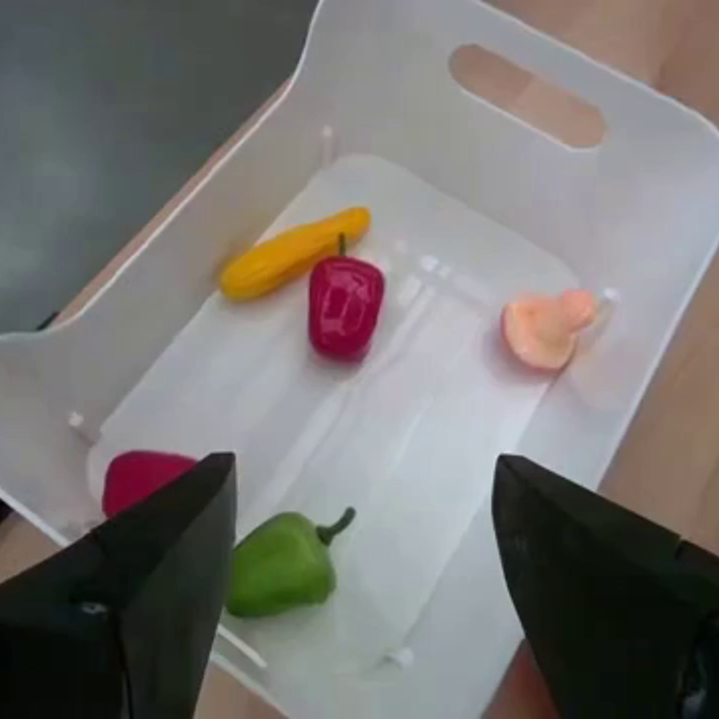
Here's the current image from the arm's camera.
**Report the depth value at the white bin @ (668,220). Tell me briefly.**
Estimated at 20.1 cm.

**Is the white bin @ (668,220) on the gripper's right or left side? Tell me briefly.**
Looks like right.

**In the eye-in-hand camera, how far vertically is the white bin @ (668,220) from the gripper's approach line? Tell me briefly.**
The white bin @ (668,220) is 3.0 cm up.

